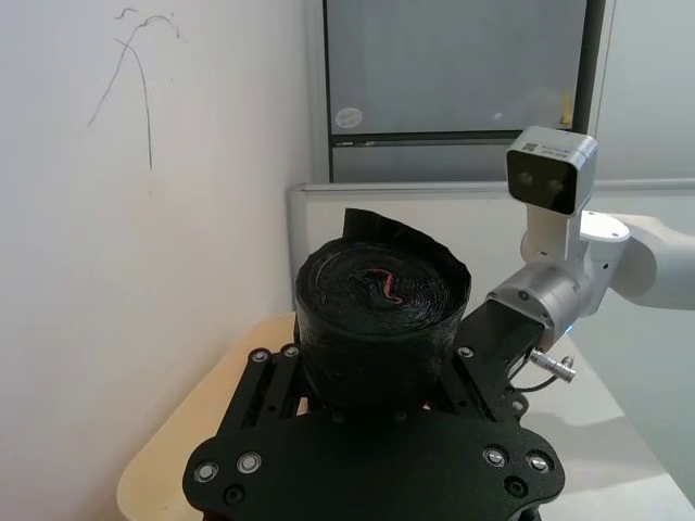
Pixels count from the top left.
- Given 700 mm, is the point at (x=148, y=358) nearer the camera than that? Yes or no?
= Yes.
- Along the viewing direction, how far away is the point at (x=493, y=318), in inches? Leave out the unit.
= 11.4
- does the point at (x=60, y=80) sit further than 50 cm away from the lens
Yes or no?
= No.
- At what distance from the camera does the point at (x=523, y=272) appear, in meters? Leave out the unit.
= 0.324
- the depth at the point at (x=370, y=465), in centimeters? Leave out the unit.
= 11.2
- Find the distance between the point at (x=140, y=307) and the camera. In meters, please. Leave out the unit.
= 0.405
